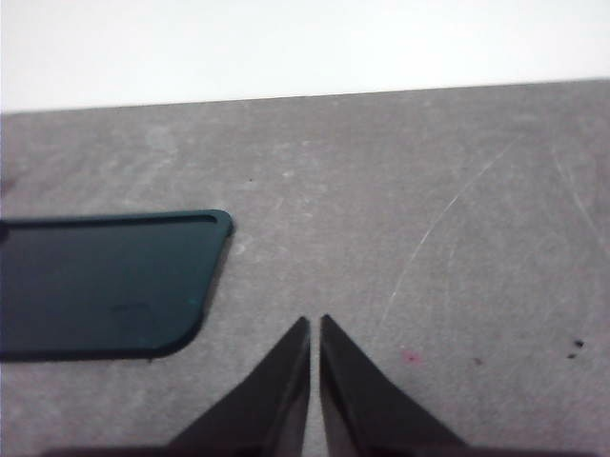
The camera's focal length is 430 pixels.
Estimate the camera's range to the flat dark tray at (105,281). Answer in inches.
Roughly 12.9 inches.
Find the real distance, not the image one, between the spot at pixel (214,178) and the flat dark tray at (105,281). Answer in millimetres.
roughly 176 millimetres
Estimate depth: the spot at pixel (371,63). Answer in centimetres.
That's 65.5 centimetres.
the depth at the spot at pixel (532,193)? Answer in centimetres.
Looks like 39.7 centimetres.
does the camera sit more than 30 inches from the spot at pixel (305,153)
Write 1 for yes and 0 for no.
0
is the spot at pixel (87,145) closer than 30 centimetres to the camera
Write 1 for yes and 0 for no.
0
